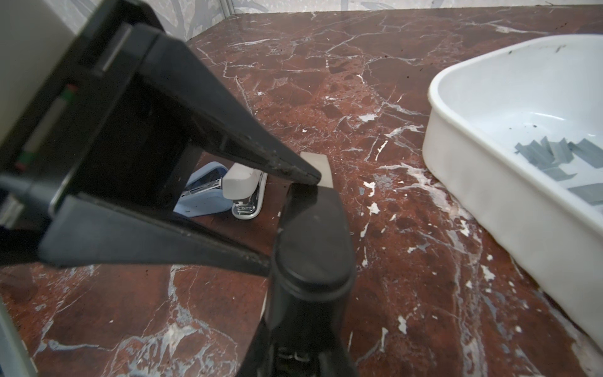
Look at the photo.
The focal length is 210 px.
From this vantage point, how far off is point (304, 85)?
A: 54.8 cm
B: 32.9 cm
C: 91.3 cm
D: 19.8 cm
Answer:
B: 32.9 cm
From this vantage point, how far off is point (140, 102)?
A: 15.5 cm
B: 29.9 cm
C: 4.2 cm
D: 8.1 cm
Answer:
D: 8.1 cm
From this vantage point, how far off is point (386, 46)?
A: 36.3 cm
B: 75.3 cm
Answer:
A: 36.3 cm
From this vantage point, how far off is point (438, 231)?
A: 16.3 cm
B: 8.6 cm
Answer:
A: 16.3 cm
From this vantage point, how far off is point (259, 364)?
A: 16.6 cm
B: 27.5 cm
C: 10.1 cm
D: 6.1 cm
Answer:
D: 6.1 cm
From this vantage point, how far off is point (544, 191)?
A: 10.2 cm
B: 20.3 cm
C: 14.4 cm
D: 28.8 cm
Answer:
A: 10.2 cm
